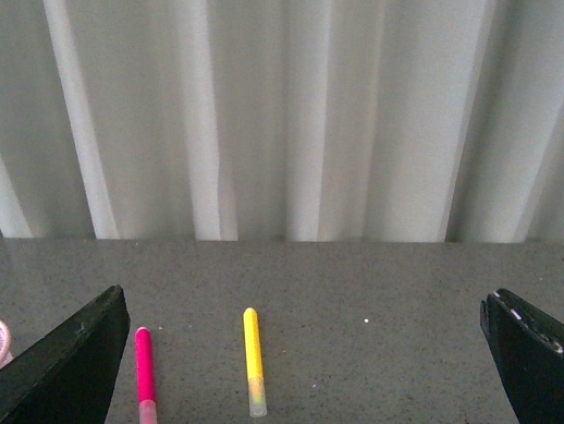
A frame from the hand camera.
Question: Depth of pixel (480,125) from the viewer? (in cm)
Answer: Approximately 60.5 cm.

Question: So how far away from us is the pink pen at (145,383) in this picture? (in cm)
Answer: 41.6 cm or so.

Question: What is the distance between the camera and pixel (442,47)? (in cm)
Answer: It's roughly 52.5 cm from the lens.

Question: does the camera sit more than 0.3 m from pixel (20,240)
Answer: Yes.

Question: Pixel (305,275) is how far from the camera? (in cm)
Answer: 58.9 cm from the camera.

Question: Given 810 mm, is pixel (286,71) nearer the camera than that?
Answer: Yes.

